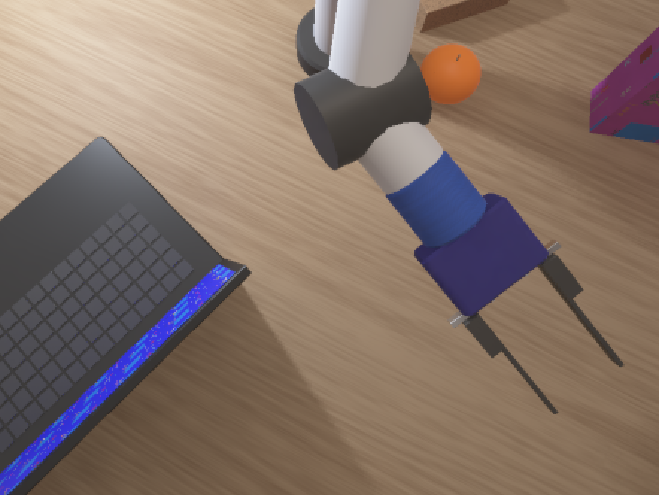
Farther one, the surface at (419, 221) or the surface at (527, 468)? The surface at (527, 468) is further.
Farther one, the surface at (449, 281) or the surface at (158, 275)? The surface at (158, 275) is further.
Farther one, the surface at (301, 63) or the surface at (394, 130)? The surface at (301, 63) is further.
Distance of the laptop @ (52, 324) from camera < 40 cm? No
